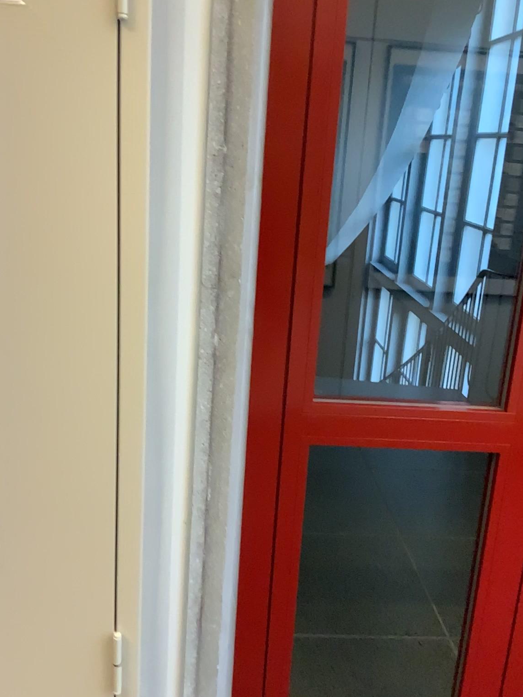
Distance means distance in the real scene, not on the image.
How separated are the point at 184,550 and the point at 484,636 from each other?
0.74 meters

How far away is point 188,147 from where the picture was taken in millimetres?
1282

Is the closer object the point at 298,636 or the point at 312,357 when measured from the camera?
the point at 312,357

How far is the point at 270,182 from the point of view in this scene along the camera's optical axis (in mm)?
1366

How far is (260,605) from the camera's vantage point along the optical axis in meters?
1.61

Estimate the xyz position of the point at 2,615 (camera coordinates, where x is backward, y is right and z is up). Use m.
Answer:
(-0.92, -0.32, -0.33)

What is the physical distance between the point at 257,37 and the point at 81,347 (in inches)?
28.5

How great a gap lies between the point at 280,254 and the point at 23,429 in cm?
69

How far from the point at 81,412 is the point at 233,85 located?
2.24 ft

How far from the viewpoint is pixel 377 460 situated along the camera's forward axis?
385cm

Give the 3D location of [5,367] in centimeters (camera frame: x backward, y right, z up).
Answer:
(-83, -29, -2)

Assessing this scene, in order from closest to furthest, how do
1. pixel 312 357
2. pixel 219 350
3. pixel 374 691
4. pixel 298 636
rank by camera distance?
pixel 219 350, pixel 312 357, pixel 374 691, pixel 298 636

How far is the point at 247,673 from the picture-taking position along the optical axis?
1.66 m

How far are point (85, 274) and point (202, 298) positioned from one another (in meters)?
0.55

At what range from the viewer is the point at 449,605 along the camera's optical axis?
2.68m

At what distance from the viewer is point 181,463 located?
1450 millimetres

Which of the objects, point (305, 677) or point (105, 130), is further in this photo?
point (305, 677)

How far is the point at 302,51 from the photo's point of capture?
1305 mm

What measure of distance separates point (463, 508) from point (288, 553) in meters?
2.10

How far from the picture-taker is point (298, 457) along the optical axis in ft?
5.06

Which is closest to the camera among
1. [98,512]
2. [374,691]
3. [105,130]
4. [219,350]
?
[105,130]

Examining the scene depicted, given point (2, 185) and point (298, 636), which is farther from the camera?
point (298, 636)

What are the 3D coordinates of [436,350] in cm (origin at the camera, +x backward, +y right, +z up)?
(-433, 103, -1)
